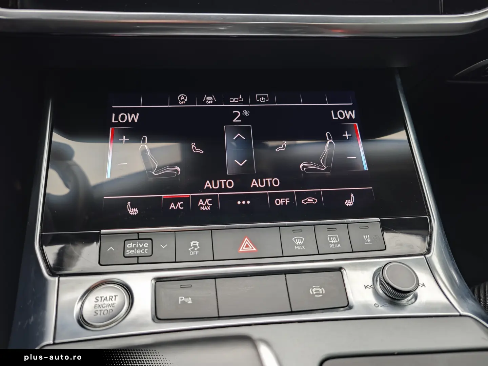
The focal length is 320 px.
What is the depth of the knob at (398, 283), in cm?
20.5
